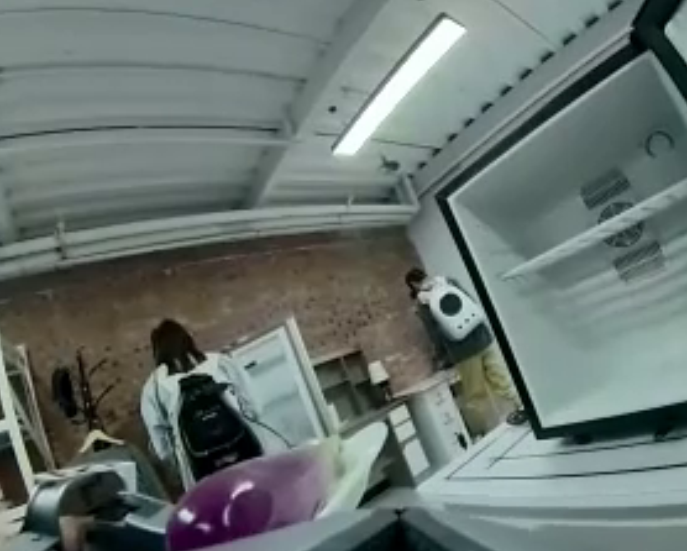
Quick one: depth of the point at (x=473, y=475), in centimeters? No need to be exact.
Somewhere near 58 cm.

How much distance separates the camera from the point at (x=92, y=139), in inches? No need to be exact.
That's 82 in.

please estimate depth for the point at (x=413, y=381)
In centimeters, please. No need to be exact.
The point at (x=413, y=381) sits about 363 cm away.

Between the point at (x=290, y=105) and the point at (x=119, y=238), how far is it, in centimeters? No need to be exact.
roughly 153 cm

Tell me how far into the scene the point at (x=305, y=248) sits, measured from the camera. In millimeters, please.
Somewhere near 3753 mm.

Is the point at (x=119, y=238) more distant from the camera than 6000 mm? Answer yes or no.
no

